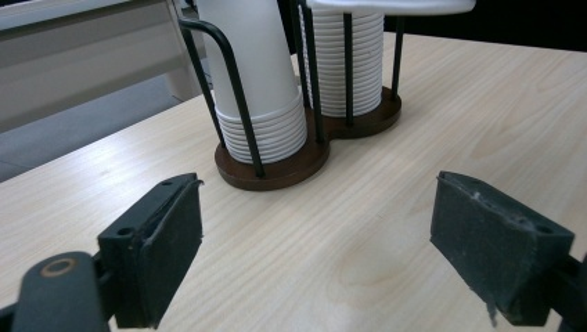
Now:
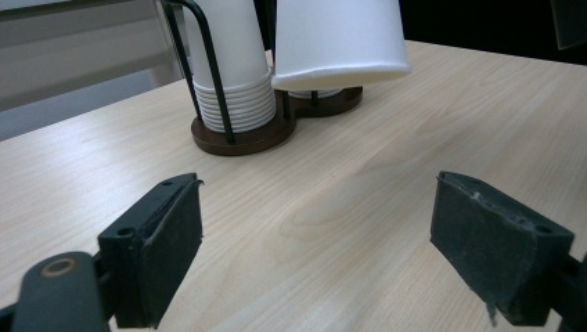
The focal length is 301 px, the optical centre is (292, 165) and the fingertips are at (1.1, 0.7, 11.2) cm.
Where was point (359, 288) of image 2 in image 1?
out of view
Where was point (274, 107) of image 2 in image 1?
[305, 130]
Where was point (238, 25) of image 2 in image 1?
[265, 47]
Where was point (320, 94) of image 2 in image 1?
[355, 111]
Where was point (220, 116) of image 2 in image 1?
[247, 147]
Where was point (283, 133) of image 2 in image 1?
[317, 163]
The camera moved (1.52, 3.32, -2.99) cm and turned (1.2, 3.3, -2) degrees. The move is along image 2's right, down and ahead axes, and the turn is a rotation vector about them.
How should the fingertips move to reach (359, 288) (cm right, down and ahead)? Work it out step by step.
Match in image 1: out of view, so can't triangulate
Depth by eye ≈ 16.0 cm
Right of the camera = (x - centre x) × depth / focal length = (359 - 292) × 16.0 / 301 = 3.6 cm
Down from the camera = (y - centre y) × depth / focal length = (288 - 165) × 16.0 / 301 = 6.5 cm
Offset = (right, down, depth) - fingertips = (3.6, 6.5, 16.0) - (1.1, 0.7, 11.2) = (2.5, 5.8, 4.8) cm
Between the fingers? no
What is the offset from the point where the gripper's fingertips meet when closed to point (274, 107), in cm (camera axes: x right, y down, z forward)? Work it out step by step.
Match in image 1: (305, 130)
Lens distortion: small
With the camera's turn undone = (305, 130) rotated by (-1.2, -3.3, 2) degrees = (289, 137)
Disparity in y = 137 - 107 = 30 px
Pixels from centre = 137 - 165 = -28 px
Depth = (focal length × move down - pixels from centre × move ahead) / disparity = (301 × 3.32 - (-28) × (-2.99)) / 30 = (999.32 - 83.72) / 30 = 915.6 / 30 = 30.5 cm
Right of the camera = (x - centre x) × depth / focal length = (274 - 292) × 30.5 / 301 = -1.8 cm
Down from the camera = (y - centre y) × depth / focal length = (107 - 165) × 30.5 / 301 = -5.9 cm
Offset = (right, down, depth) - fingertips = (-1.8, -5.9, 30.5) - (1.1, 0.7, 11.2) = (-2.9, -6.6, 19.3) cm
Between the fingers? no
